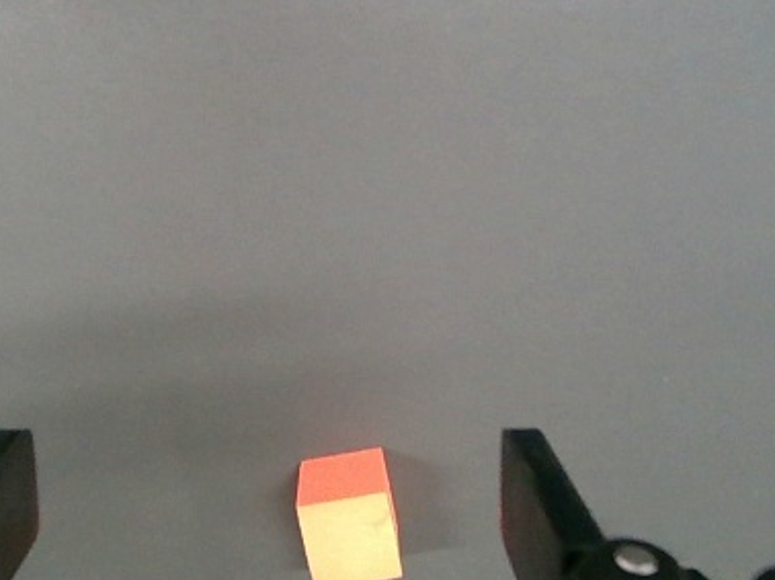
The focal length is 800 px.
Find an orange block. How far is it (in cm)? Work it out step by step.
Location: (343, 501)
Edges: (299, 528), (394, 511)
Span in the image = √((394 − 299)² + (528 − 511)²) = 97 px
Real span ≈ 6.3 cm
Depth = focal length × real span ÷ span in the image = 800 × 6.3 ÷ 97 = 52.0 cm
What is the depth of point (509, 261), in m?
0.547
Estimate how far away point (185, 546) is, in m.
0.592
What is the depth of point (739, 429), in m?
0.558
